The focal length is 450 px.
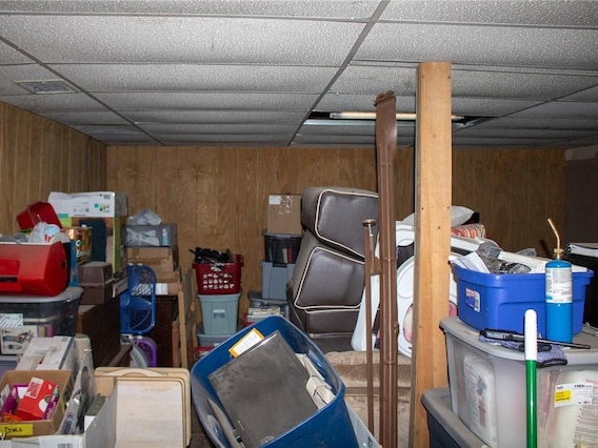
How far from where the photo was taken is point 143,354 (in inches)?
148

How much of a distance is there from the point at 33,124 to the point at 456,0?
115 inches

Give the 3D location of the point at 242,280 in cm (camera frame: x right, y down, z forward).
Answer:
(-62, 62, 497)

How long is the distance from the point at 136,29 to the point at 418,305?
1.66m

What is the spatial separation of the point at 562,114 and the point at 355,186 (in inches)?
87.6

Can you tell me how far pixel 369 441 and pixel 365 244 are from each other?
93cm

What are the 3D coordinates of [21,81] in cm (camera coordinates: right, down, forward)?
(-148, -76, 236)

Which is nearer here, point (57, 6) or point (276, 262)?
point (57, 6)

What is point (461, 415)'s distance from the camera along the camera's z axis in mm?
1755

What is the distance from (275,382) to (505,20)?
1.61 m

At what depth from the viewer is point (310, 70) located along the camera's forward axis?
2.25 meters

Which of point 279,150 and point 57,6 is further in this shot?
point 279,150

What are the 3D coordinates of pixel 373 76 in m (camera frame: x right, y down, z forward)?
(0.38, -0.76, 2.35)

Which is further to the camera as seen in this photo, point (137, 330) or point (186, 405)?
point (137, 330)

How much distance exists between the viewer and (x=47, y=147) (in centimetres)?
339

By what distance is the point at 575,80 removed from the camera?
95.5 inches

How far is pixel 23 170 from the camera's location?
3016 mm

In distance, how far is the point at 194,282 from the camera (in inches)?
194

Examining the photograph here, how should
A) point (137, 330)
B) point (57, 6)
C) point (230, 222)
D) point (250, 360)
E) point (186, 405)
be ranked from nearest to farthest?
1. point (57, 6)
2. point (250, 360)
3. point (186, 405)
4. point (137, 330)
5. point (230, 222)

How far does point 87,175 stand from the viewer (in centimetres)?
427

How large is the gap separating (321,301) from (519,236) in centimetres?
352

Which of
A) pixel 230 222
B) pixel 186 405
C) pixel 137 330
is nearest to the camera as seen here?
pixel 186 405

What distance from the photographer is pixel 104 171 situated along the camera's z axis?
15.7 ft
